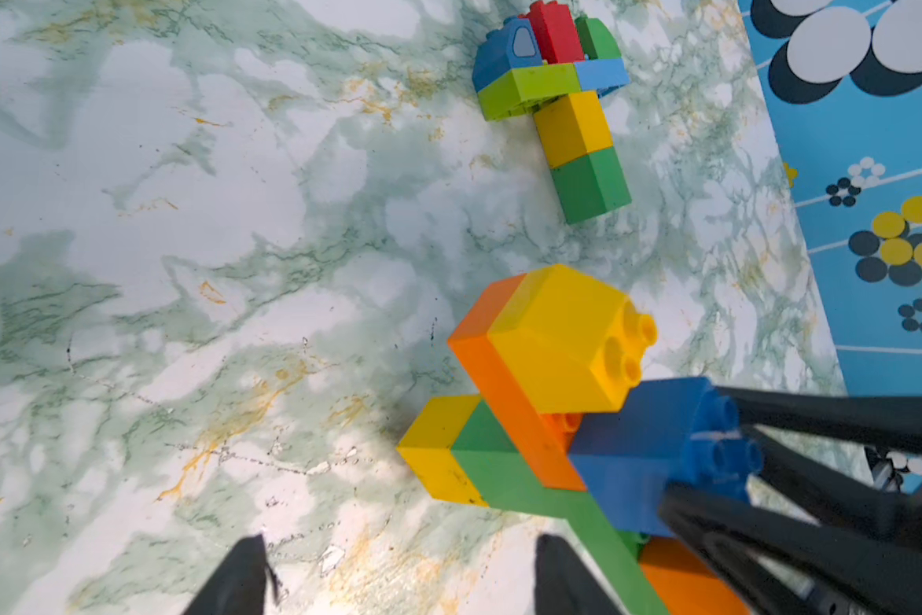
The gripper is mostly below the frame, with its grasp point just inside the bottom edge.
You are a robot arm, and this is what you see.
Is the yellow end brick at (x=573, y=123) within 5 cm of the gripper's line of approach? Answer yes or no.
no
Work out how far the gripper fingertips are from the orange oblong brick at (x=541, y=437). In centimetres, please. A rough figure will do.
9
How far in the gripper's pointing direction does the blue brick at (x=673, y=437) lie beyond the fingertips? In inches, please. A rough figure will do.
2
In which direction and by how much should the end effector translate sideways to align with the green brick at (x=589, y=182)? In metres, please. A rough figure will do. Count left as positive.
-0.13
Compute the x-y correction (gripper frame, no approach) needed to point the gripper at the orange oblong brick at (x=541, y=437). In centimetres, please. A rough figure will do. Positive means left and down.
[-5, 4]
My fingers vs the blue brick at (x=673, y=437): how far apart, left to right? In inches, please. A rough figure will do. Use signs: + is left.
-3
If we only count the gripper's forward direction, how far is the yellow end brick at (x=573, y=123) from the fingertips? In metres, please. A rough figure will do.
0.28
